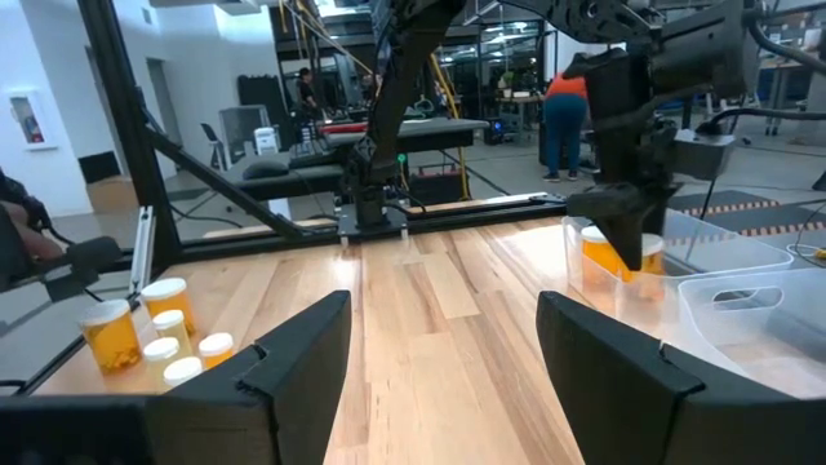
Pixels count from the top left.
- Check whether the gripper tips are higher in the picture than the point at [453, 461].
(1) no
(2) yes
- (2)
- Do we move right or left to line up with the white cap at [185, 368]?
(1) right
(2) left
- (2)
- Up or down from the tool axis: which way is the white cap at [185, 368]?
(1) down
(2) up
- (1)
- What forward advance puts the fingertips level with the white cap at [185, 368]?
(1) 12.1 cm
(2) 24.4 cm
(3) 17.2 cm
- (3)
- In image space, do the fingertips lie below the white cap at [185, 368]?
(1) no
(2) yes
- (1)
